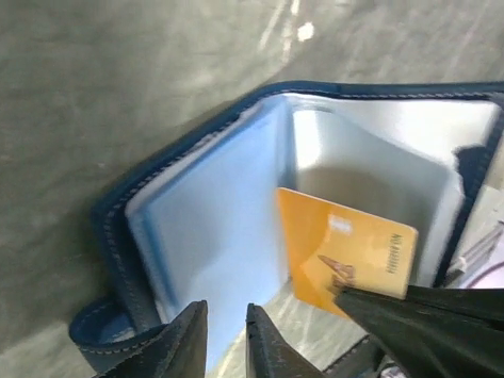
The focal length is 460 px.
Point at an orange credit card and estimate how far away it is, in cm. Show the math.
Pixel: (351, 247)
Endpoints: (286, 243), (408, 280)
Size in pixels = sqrt((408 - 286)^2 + (280 - 243)^2) = 127 px
True size ≈ 5.4 cm
Distance from the camera = focal length * true size / size in pixels = 460 * 5.4 / 127 = 19.6 cm
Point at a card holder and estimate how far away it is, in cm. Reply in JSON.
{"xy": [335, 141], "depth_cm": 16.7}
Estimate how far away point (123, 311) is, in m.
0.152
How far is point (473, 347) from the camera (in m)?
0.168
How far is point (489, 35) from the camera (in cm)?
27.8
